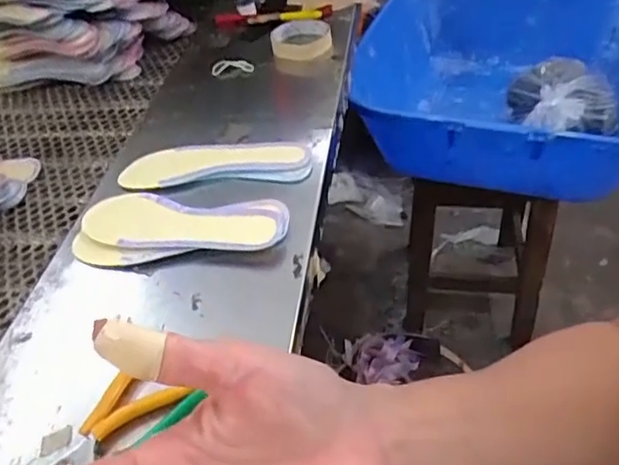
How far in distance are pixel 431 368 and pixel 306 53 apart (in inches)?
28.92

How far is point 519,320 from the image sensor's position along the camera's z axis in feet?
4.086

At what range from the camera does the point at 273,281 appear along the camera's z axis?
49.6 cm

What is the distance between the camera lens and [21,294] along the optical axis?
537 millimetres

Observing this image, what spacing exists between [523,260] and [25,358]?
96.4 centimetres

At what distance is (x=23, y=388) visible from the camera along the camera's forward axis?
0.429 m

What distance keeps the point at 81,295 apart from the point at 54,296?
26 mm

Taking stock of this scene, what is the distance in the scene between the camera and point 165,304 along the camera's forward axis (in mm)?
476

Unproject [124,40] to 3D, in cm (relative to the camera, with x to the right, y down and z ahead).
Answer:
(-25.3, -26.2, 81.9)

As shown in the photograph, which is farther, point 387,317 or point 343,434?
point 387,317

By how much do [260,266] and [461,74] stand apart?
2.819ft

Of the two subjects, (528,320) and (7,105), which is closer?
(7,105)

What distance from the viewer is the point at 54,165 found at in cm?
70.2

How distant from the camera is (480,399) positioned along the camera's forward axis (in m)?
0.277

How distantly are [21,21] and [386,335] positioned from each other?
894 mm

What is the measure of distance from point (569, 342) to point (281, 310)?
231mm

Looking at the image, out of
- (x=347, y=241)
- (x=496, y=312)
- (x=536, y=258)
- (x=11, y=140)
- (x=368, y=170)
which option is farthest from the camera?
(x=368, y=170)

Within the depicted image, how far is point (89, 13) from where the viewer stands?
78.0 cm

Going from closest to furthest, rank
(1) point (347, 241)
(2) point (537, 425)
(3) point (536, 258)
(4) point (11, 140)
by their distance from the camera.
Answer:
(2) point (537, 425), (4) point (11, 140), (3) point (536, 258), (1) point (347, 241)

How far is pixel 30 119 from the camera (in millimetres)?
774

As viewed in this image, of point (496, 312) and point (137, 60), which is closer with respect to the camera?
point (137, 60)

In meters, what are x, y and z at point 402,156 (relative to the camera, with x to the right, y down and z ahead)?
(0.144, -0.116, 0.906)

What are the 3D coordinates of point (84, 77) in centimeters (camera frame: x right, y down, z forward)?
(-30.3, -20.8, 80.4)
